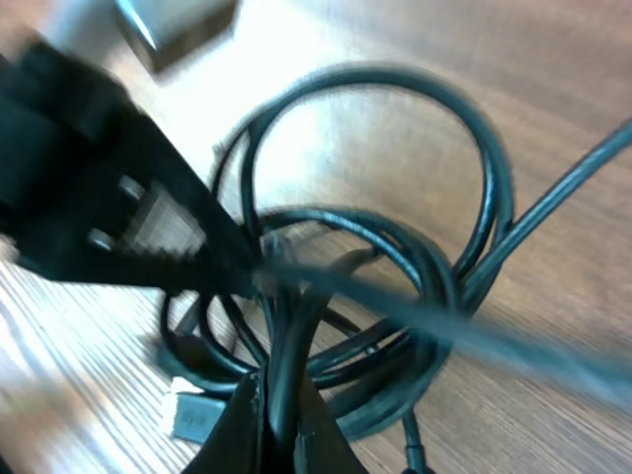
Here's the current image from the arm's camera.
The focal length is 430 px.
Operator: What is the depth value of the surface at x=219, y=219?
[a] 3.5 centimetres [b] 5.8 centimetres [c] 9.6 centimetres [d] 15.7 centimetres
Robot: [d] 15.7 centimetres
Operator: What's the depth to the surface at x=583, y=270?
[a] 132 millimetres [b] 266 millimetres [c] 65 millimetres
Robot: [b] 266 millimetres
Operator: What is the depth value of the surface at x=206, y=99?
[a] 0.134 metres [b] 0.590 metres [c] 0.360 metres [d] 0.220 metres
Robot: [c] 0.360 metres
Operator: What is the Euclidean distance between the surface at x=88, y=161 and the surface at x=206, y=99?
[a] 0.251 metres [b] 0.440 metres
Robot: [a] 0.251 metres
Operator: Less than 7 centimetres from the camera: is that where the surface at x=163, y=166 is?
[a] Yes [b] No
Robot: [b] No
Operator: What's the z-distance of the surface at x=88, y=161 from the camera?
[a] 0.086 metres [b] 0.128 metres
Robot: [b] 0.128 metres
